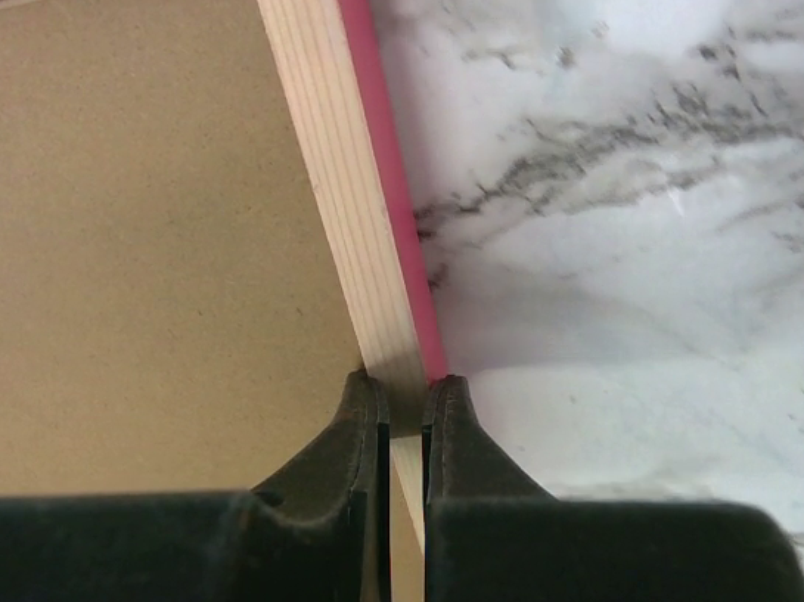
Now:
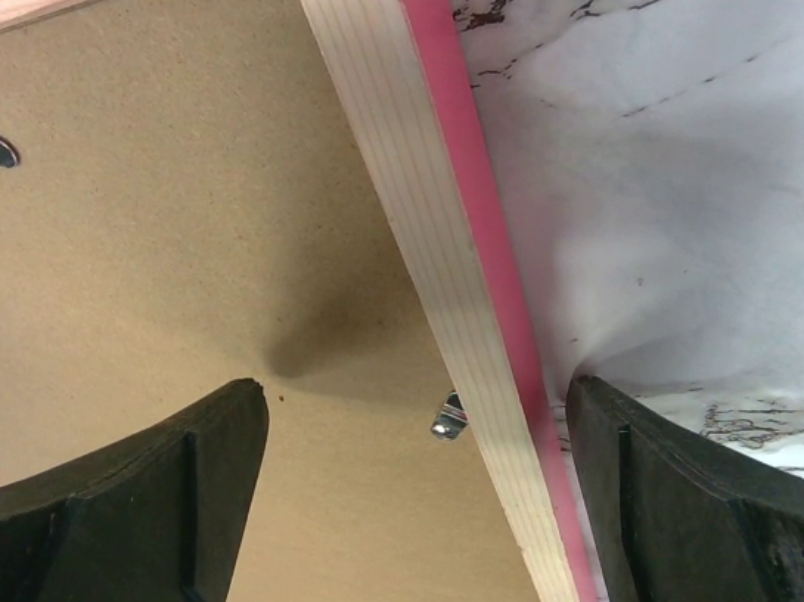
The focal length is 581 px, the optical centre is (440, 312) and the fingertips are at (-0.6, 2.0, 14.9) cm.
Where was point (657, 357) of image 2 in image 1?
[587, 462]
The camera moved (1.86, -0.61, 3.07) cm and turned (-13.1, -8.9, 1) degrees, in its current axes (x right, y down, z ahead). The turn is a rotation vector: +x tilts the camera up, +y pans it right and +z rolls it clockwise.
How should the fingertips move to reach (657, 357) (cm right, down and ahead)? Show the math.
Match in image 1: (587, 462)
Lens distortion: small
Without the rotation = (587, 462) rotated by (13.1, 8.9, -1) degrees = (683, 326)
Shift in y = 326 - 357 = -31 px
Pixels from centre = 326 - 312 = 14 px
Depth = (focal length * move down - pixels from centre * move ahead) / shift = (581 * (-0.61) - 14 * 3.07) / (-31) = (-354.41 - 42.98) / (-31) = -397.39 / (-31) = 12.8 cm
Right of the camera = (x - centre x) * depth / focal length = (657 - 440) * 12.8 / 581 = 4.8 cm
Down from the camera = (y - centre y) * depth / focal length = (357 - 312) * 12.8 / 581 = 1.0 cm
Offset = (right, down, depth) - fingertips = (4.8, 1.0, 12.8) - (-0.6, 2.0, 14.9) = (5.4, -1.0, -2.1) cm
Between the fingers? no
